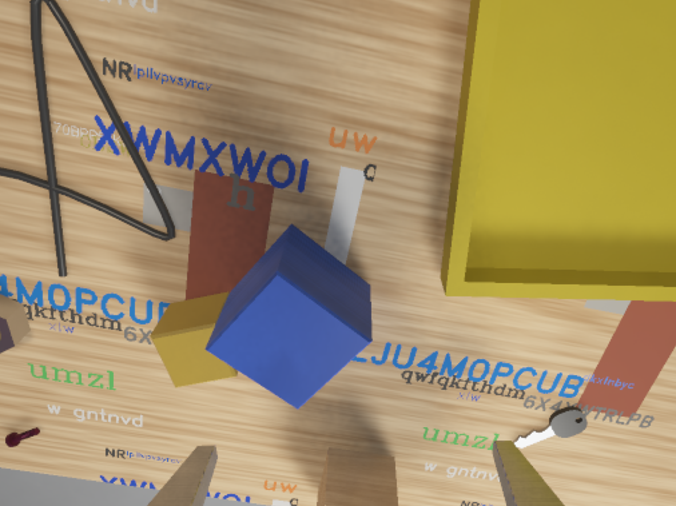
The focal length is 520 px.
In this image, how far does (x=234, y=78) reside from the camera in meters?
0.208

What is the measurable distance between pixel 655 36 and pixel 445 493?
257mm

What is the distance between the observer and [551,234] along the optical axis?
0.228 m

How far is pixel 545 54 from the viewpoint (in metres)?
0.196

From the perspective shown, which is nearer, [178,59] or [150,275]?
[178,59]

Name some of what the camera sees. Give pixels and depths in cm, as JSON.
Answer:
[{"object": "block", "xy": [190, 341], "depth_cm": 22.8}, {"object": "cube", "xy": [294, 319], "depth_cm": 20.0}, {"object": "tray", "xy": [623, 124], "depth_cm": 20.6}, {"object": "bolt", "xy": [18, 438], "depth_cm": 28.8}, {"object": "key", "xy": [556, 426], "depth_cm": 27.6}]

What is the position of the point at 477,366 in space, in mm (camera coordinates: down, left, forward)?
(58, -72, 264)

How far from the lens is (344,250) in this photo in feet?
0.783

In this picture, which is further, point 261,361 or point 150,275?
point 150,275

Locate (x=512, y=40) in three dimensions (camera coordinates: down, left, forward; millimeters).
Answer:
(-79, -65, 195)

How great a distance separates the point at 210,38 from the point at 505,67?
0.369 ft

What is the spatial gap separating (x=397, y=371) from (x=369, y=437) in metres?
0.048

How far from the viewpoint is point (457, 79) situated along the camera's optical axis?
0.205 m

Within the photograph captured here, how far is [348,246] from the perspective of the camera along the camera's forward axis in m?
0.238

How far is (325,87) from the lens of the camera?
0.208 meters

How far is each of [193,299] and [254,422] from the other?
82 millimetres

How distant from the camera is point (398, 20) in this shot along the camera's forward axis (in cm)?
19.7
